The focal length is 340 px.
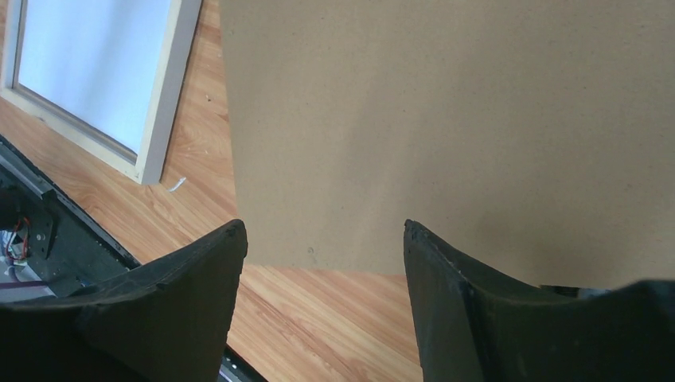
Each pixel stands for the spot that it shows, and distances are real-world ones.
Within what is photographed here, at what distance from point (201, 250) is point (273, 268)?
0.208m

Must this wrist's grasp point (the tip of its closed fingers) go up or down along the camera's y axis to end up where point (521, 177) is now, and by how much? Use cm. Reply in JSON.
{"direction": "up", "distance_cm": 2.4}

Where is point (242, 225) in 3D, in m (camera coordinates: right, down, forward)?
(-0.039, 0.016, 0.146)

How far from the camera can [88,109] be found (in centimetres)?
41.3

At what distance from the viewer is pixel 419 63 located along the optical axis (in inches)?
8.37

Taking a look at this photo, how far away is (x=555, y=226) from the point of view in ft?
0.562

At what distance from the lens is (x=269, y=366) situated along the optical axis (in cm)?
31.5

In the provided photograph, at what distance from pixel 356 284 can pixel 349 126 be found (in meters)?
0.123

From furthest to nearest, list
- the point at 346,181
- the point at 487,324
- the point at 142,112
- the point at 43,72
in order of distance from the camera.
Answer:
1. the point at 43,72
2. the point at 142,112
3. the point at 346,181
4. the point at 487,324

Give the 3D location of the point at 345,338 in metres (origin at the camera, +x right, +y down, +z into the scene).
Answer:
(0.010, 0.122, 0.278)

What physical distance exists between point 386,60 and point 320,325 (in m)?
0.215

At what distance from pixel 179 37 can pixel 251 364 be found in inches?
12.57

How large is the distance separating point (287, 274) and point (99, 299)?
0.791 ft

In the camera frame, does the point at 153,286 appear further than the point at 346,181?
No

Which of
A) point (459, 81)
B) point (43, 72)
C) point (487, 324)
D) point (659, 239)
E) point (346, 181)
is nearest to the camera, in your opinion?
point (487, 324)

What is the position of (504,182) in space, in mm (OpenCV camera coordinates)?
(93, -3, 185)

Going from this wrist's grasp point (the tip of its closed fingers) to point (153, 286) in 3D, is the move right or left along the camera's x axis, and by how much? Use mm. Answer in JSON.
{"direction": "left", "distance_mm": 36}

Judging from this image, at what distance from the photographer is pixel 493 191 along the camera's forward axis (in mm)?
188

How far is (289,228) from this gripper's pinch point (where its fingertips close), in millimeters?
135

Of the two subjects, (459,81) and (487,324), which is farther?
(459,81)

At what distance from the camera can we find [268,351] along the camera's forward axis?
0.314 m

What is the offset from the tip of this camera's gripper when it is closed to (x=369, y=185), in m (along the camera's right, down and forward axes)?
(0.030, -0.020, 0.086)

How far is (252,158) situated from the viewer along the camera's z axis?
30.2cm

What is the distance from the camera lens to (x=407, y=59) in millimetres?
218

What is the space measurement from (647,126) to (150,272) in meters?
0.203

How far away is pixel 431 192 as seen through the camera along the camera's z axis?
209 mm

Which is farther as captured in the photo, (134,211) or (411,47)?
(134,211)
